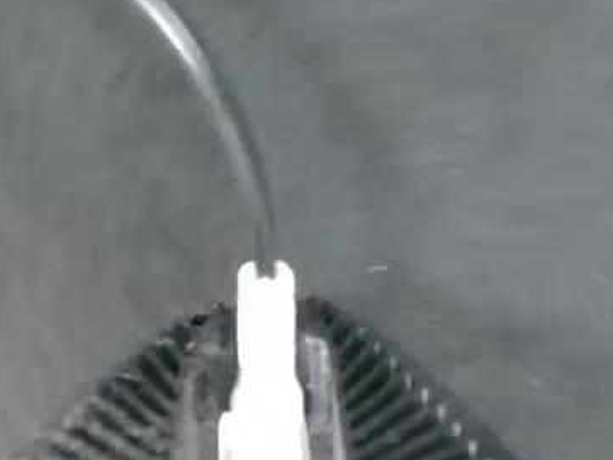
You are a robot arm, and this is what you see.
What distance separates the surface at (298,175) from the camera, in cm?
13.9
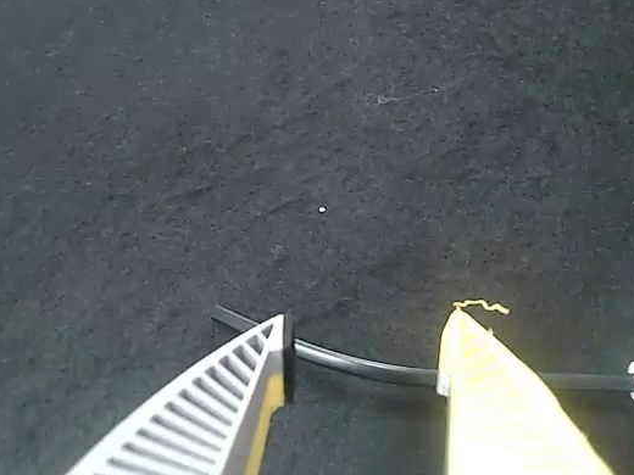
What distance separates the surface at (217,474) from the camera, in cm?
8.2
